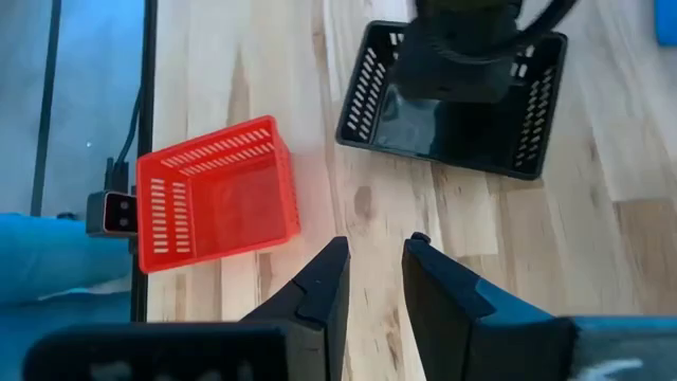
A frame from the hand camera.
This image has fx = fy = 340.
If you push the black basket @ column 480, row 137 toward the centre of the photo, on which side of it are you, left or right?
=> right
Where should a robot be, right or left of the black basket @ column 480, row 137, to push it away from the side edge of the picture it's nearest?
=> right
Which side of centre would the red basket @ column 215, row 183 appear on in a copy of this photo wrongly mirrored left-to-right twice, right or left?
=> left
